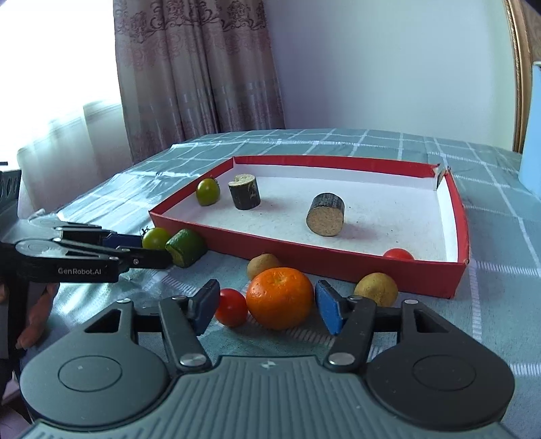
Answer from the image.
Q: How wide is the green chunk, for grasping purposes in inches? Tell me briefly.
A: About 1.3 inches across.
